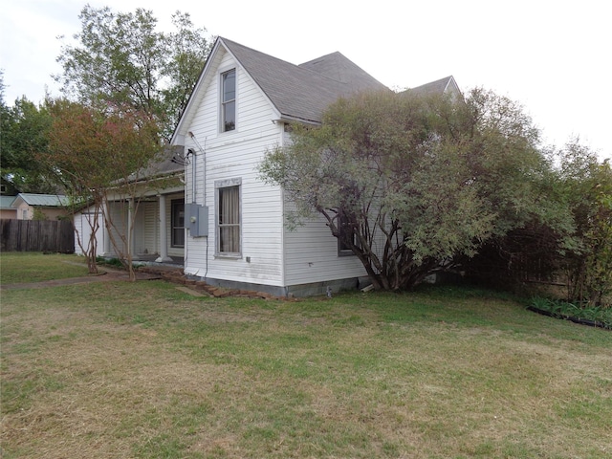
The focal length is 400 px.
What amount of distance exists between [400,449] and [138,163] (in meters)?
9.70

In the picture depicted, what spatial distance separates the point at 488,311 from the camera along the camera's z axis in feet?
27.8

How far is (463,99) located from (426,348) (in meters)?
5.03

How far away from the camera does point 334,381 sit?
429cm

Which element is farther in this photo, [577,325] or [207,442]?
[577,325]

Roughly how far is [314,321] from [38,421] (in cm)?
434

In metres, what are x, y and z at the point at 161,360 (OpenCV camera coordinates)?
(-1.74, 1.58, 4.86)

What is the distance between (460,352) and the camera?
5383mm

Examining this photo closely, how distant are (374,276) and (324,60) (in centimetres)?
1031

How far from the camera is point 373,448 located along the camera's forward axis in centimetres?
303

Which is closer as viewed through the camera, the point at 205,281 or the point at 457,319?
the point at 457,319

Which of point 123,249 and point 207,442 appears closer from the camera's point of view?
point 207,442

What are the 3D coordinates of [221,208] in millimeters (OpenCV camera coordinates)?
(-2216, -538, 10602)

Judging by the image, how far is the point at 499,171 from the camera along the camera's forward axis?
750cm

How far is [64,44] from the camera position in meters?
19.9

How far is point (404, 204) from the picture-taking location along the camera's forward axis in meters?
7.13

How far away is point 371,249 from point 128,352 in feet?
21.9

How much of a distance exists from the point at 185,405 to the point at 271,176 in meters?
5.09

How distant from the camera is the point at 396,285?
10.0m

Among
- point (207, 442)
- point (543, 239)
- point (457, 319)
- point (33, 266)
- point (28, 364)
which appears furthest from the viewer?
point (33, 266)

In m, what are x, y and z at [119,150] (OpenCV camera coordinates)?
(-4.64, -1.96, 10.05)

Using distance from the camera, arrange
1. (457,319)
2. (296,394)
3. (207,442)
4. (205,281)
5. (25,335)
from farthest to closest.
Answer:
(205,281) > (457,319) > (25,335) > (296,394) > (207,442)

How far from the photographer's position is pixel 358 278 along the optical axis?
35.5 feet
